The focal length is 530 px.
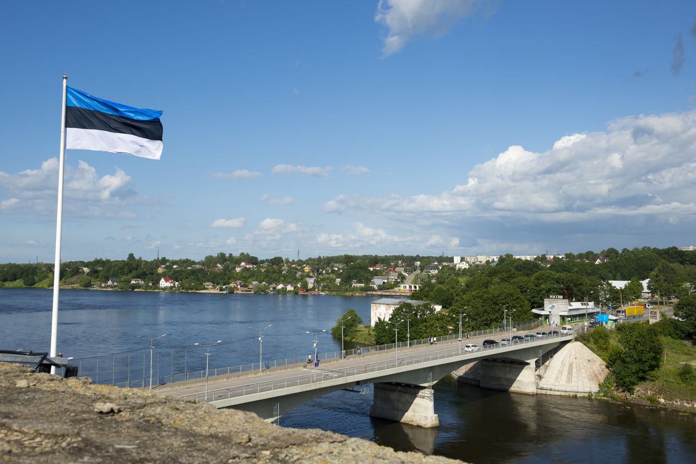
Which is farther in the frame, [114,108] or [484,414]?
[484,414]

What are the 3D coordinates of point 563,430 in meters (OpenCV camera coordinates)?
(21.72, 20.08, 53.50)

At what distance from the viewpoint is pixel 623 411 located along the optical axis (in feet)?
203

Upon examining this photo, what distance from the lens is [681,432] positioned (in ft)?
177

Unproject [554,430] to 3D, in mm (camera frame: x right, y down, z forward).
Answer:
(20979, 20150, 53844)

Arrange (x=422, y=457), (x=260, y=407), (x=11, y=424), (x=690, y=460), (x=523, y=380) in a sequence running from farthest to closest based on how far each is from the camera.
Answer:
(x=523, y=380)
(x=690, y=460)
(x=260, y=407)
(x=422, y=457)
(x=11, y=424)

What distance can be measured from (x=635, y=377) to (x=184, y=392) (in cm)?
5720

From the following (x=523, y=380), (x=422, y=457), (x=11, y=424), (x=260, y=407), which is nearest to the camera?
(x=11, y=424)

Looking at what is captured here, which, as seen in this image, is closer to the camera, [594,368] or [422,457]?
[422,457]

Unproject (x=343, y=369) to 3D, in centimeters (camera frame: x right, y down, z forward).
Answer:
(-38, 1294, 4991)

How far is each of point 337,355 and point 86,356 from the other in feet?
121

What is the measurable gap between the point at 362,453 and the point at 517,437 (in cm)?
4394

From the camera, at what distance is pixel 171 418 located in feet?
45.4

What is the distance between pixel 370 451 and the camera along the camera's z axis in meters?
13.7

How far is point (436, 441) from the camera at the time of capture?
163 ft

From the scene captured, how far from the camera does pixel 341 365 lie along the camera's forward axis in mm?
52750

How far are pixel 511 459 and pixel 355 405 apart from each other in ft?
66.9

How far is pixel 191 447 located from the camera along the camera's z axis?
12.2 m

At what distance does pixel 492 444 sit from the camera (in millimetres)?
49344

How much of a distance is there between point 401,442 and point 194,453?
40591 millimetres

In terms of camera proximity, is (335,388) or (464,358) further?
(464,358)

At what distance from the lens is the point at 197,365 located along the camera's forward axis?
234 feet

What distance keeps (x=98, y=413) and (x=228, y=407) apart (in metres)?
24.4
